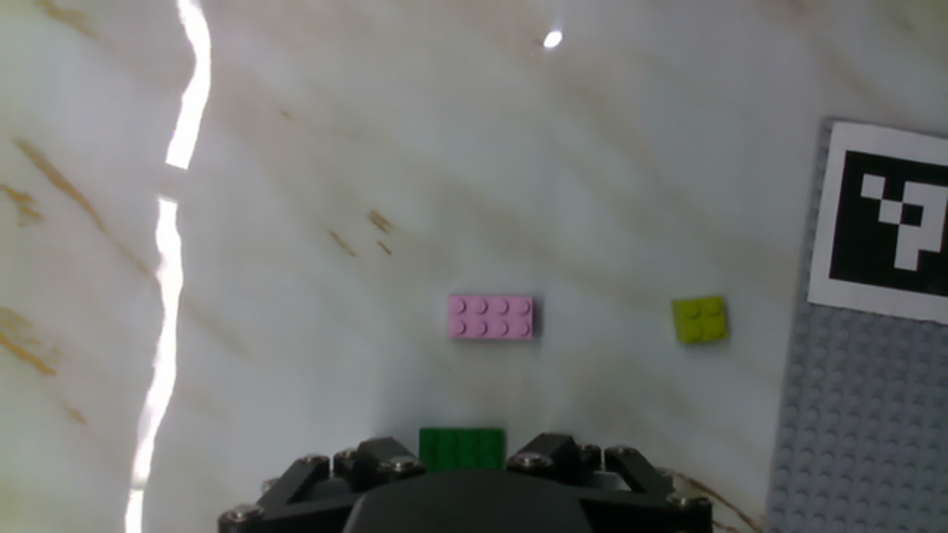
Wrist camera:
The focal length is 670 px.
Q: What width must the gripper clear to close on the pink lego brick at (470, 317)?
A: approximately 1.5 centimeters
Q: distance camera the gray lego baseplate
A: approximately 25.7 centimeters
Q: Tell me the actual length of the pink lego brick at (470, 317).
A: approximately 3.1 centimeters
